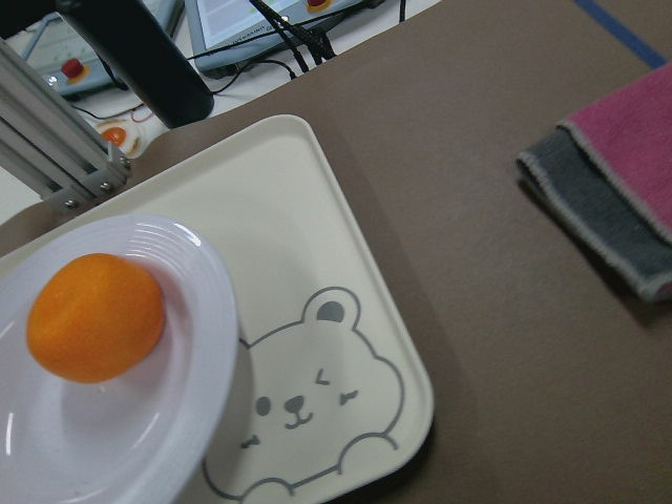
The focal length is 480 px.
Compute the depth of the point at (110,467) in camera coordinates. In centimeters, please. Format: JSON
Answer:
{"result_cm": 28.0}
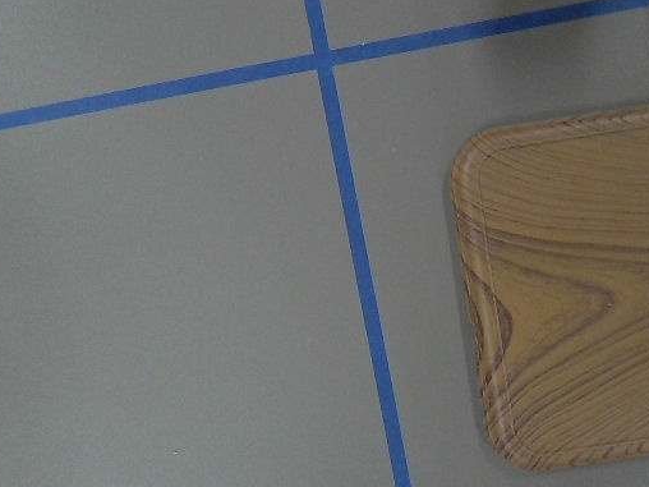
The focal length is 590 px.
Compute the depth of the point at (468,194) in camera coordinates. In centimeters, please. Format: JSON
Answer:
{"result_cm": 36.4}
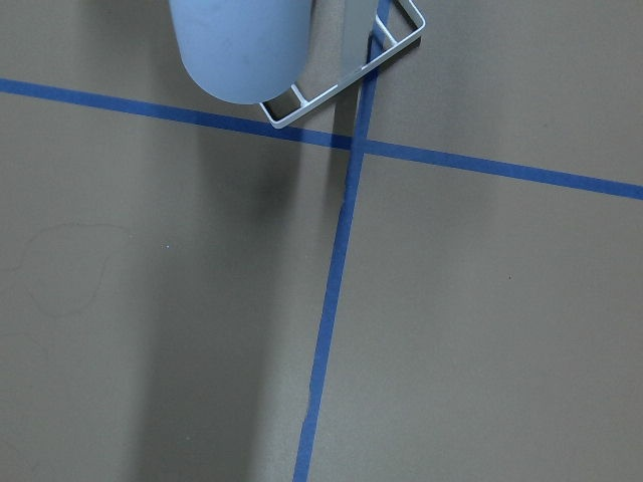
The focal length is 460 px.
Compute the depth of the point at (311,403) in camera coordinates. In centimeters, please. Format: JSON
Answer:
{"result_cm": 33.6}
